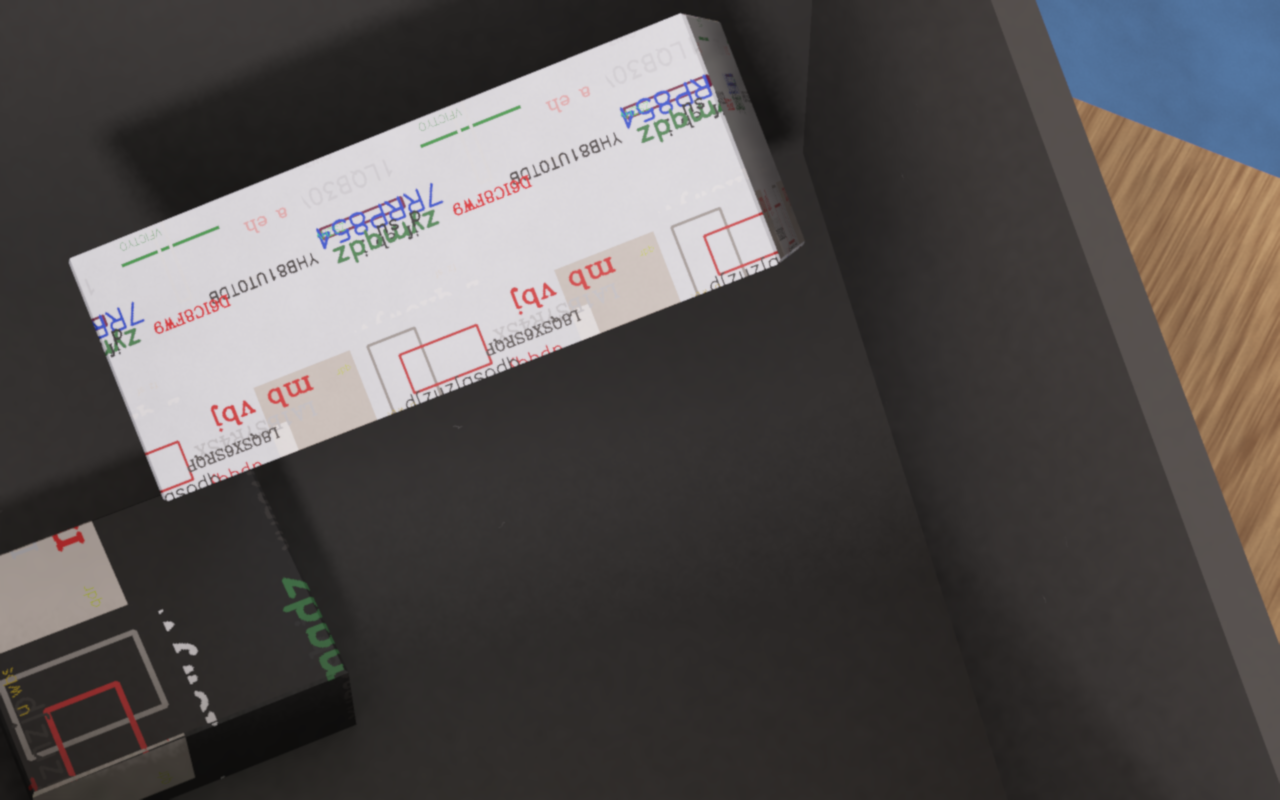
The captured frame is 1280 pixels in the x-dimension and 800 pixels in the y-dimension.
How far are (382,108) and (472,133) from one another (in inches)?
5.36

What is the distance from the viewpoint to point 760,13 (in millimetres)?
916

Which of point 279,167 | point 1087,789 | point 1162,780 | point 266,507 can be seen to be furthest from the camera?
point 279,167

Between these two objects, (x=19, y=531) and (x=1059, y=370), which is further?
(x=19, y=531)

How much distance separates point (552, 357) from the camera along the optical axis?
93.1 centimetres

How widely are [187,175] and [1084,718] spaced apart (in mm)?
310

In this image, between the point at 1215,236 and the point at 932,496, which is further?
the point at 1215,236

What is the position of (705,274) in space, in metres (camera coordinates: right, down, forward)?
(0.015, -0.029, 0.780)

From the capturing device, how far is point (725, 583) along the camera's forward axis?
0.890 meters

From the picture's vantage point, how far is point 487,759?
0.860m

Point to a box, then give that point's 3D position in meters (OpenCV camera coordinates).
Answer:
(439, 253), at (-0.047, -0.035, 0.786)

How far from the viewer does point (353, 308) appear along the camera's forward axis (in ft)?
2.591

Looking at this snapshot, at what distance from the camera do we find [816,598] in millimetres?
887

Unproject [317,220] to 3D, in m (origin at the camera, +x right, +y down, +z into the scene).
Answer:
(-0.076, -0.043, 0.789)

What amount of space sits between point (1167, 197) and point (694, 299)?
14.3 centimetres

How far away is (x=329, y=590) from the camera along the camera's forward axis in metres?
0.889

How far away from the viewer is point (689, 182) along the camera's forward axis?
778mm

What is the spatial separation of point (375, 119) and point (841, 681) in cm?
20.1
